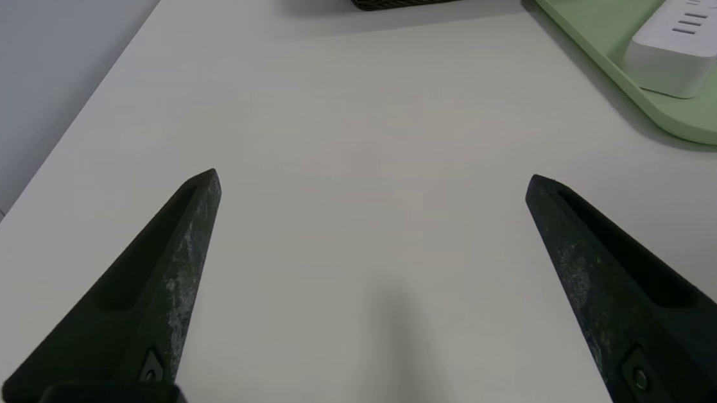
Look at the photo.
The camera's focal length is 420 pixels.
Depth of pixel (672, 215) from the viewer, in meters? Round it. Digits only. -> 0.22
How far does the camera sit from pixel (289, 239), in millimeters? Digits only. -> 227
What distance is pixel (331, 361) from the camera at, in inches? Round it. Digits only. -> 7
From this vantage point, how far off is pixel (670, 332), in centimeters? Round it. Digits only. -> 7
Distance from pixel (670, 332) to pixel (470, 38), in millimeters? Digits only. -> 348
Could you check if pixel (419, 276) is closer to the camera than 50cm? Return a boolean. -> True
